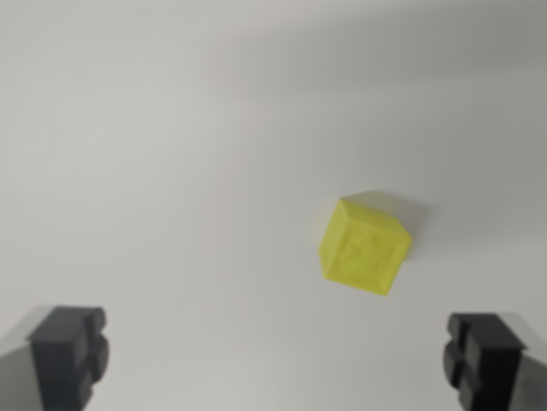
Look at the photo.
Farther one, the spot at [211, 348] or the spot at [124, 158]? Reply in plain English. Probably the spot at [211, 348].
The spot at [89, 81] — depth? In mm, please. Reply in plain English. I'd say 355mm.
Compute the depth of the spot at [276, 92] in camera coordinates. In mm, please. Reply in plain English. Maybe 356mm.
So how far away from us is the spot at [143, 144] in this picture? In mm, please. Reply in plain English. Approximately 371mm.
